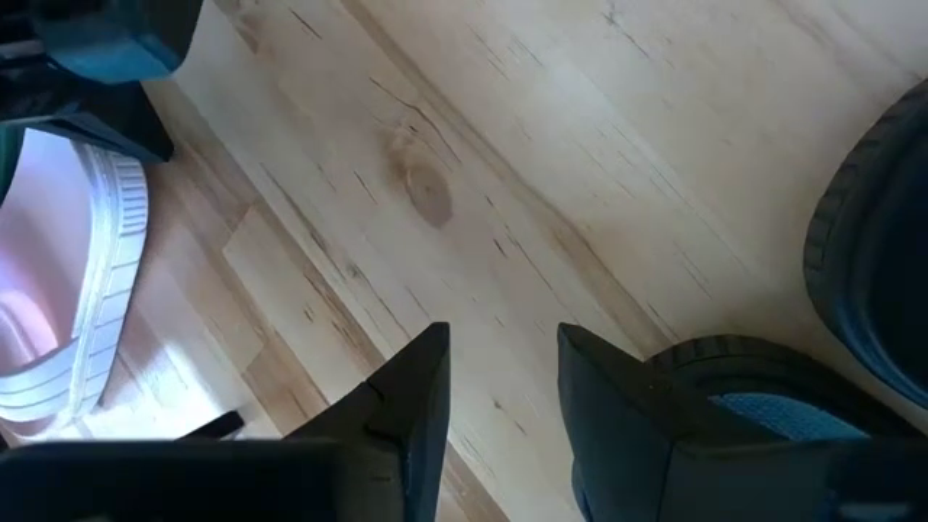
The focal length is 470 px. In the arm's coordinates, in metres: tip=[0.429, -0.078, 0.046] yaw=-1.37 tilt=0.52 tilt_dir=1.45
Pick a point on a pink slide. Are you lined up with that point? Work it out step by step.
Pink slide: at (76, 203)
Spot straight below the gripper: (577, 293)
Gap right in the picture ≈ -0.265 m
Gap up in the picture ≈ 0.024 m
Picture right, in the arm's axes = (cos(yaw), sin(yaw)) = (cos(-1.37), sin(-1.37)) = (0.199, -0.980)
Picture up, in the arm's axes = (-sin(yaw), cos(yaw)) = (0.980, 0.199)
Move = gap right × picture right + gap up × picture up = -0.265 × (0.199, -0.980) + 0.024 × (0.980, 0.199) = (-0.029, 0.264) m
Target = tip + move = (0.429, -0.078) + (-0.029, 0.264) = (0.400, 0.186) m
Length of the move = √((-0.029)² + 0.264²) = 0.266 m
Lined up (within 0.02 m)? 0.266 ≥ 0.02, so no
